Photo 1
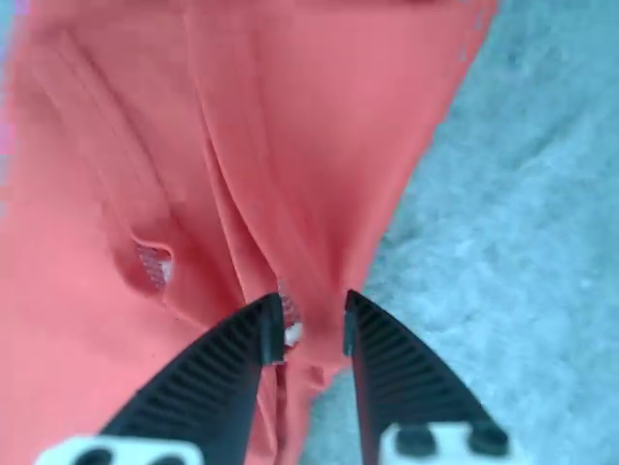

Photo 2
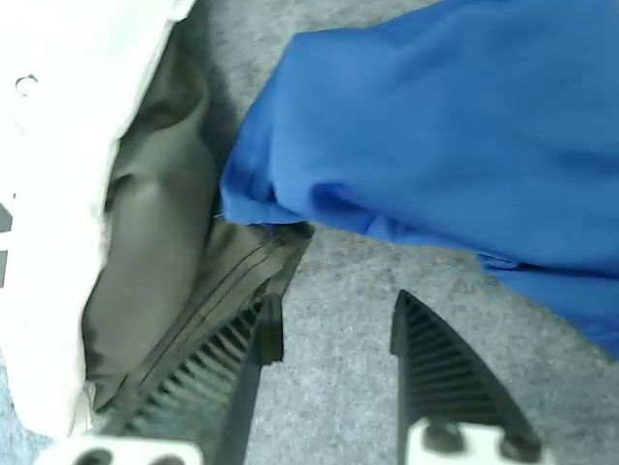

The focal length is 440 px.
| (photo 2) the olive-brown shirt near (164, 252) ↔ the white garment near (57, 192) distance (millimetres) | 51 |
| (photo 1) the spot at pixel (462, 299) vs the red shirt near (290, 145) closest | red shirt near (290, 145) |
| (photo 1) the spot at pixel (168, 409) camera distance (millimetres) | 86 |
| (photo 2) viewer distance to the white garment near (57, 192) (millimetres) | 187 |
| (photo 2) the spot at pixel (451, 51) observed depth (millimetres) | 202 |
